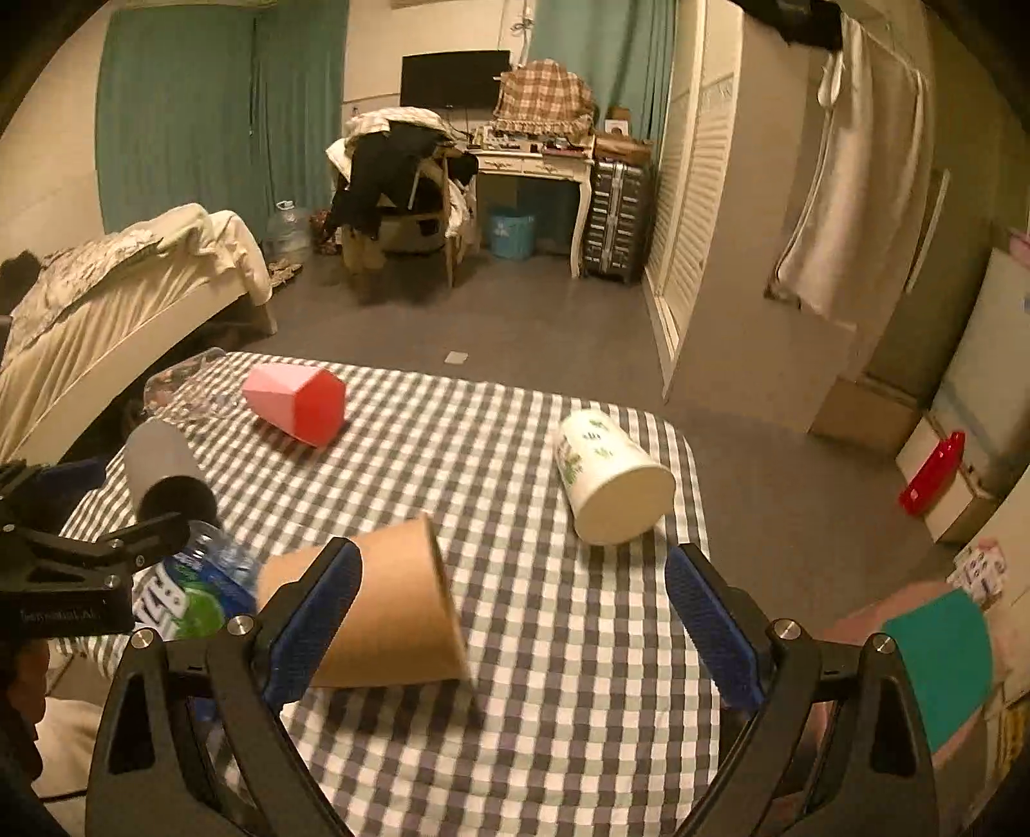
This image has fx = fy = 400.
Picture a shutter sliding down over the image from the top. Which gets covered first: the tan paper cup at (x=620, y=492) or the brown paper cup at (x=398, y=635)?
The tan paper cup

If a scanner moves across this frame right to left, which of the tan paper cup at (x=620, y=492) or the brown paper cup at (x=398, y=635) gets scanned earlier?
The tan paper cup

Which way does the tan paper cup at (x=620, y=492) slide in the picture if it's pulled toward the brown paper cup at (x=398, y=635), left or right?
Left

